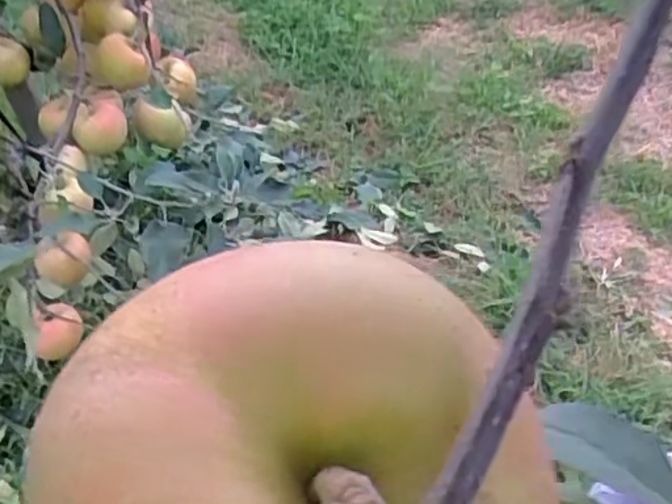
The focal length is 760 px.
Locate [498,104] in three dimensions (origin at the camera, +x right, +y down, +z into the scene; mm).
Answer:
(486, -443, 2288)

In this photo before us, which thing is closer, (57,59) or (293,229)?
(57,59)

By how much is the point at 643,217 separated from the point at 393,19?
133.3cm

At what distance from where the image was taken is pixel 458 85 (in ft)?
7.724

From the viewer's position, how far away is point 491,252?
5.542 feet

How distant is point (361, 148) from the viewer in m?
2.088

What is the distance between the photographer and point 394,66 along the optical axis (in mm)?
2441

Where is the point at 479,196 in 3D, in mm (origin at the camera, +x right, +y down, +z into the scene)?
(363, -141, 1930)

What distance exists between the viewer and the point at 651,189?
1950 millimetres

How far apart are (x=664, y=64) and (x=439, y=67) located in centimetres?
76.5

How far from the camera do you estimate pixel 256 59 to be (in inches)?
100.59

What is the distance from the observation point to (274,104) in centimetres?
228.3

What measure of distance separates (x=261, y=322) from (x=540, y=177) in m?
1.963

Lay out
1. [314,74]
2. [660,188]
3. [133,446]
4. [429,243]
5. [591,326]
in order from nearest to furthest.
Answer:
[133,446], [591,326], [429,243], [660,188], [314,74]

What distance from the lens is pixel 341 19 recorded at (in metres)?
2.733

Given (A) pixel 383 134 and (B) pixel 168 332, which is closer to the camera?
(B) pixel 168 332

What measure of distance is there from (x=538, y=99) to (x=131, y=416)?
93.37 inches

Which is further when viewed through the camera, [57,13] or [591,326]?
[591,326]

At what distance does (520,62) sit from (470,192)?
35.75 inches

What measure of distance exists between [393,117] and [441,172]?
0.935 ft

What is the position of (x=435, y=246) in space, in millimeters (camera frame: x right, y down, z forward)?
(225, -14, 1729)

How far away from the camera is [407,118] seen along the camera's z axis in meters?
2.174

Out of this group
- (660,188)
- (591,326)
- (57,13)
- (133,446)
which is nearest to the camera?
(133,446)
